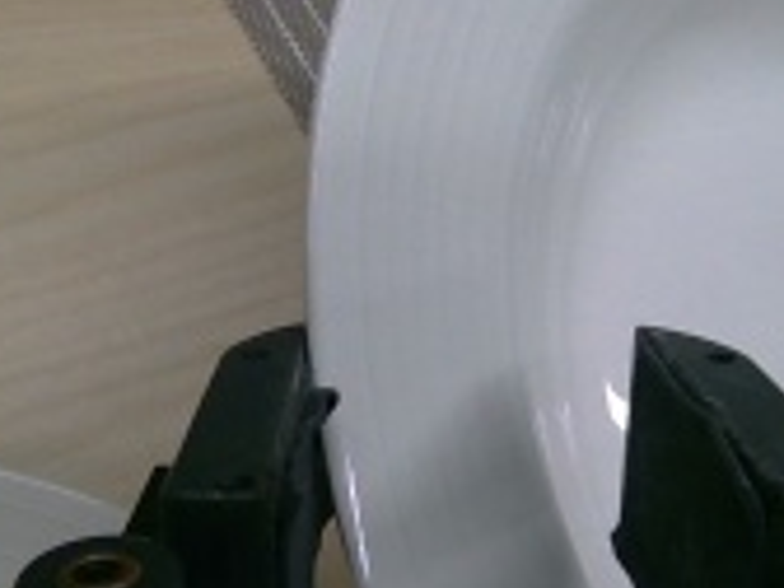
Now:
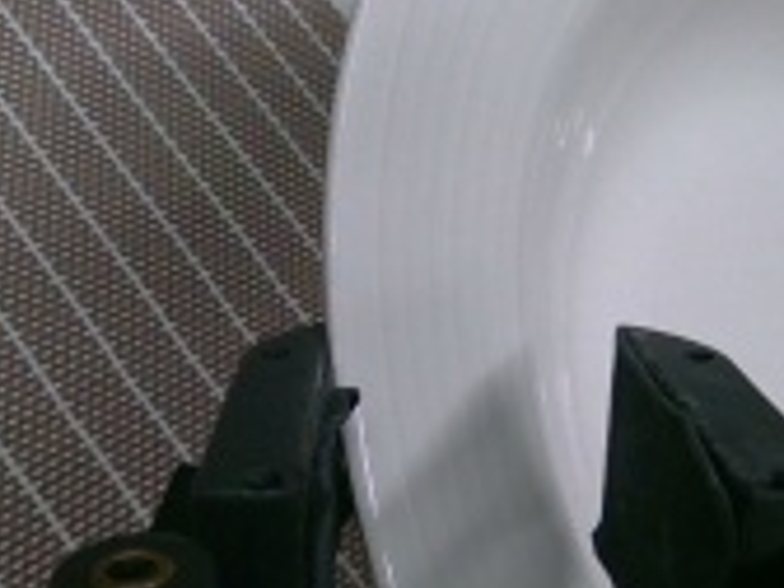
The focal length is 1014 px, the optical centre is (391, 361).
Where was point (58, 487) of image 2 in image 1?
hidden
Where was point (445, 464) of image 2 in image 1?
moved
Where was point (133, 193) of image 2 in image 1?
hidden
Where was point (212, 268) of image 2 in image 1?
hidden
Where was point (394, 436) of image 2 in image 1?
moved
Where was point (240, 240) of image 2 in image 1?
hidden
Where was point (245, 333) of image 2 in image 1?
hidden
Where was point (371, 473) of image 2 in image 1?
moved
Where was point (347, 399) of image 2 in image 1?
on the gripper
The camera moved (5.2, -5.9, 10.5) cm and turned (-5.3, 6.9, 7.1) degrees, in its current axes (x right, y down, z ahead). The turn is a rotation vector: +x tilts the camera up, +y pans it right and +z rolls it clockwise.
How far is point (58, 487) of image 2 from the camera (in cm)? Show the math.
Match in image 1: hidden, so can't triangulate
Estimated depth ≈ 16.8 cm
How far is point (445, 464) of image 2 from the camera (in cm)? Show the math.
Match in image 1: it moved, so can't triangulate
Estimated depth ≈ 9.8 cm
